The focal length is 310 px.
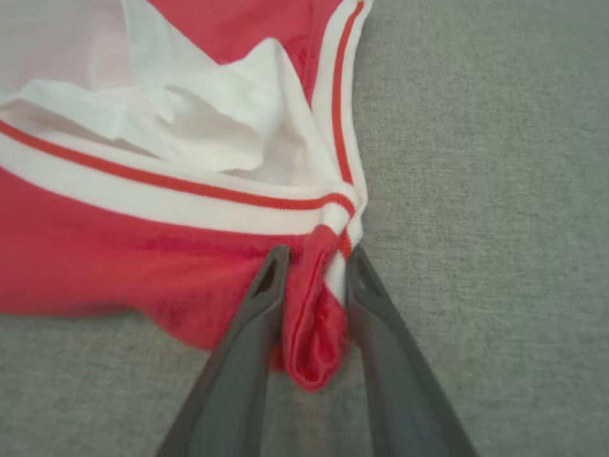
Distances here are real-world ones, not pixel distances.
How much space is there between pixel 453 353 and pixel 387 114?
0.311ft

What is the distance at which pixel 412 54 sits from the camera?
0.497 feet

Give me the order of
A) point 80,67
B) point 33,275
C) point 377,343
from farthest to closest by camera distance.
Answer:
1. point 80,67
2. point 33,275
3. point 377,343

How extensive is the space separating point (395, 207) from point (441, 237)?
0.018 m

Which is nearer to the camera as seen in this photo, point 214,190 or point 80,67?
point 214,190

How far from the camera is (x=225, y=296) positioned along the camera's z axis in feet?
0.298

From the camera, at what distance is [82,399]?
0.087 metres

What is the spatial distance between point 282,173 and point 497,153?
0.086 metres

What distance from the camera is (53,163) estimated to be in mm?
107

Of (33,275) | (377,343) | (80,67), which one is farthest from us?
(80,67)

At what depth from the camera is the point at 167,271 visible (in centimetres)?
9.5

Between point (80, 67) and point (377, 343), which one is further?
point (80, 67)

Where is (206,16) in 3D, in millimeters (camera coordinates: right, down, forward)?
(-49, -106, 154)

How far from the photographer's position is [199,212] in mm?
101

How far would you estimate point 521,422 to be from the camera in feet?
0.270

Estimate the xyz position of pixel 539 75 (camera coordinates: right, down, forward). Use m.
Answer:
(0.112, -0.073, 0.145)

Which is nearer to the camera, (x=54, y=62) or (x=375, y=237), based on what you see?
(x=375, y=237)

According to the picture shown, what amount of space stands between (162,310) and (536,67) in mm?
195

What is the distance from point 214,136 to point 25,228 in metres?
0.070

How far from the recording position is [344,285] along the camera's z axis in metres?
0.089

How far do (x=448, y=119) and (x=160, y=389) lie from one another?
143 mm

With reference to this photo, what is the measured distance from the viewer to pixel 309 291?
8.6 cm

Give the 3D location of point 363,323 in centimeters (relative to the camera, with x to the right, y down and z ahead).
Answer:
(1.3, 2.2, 7.2)
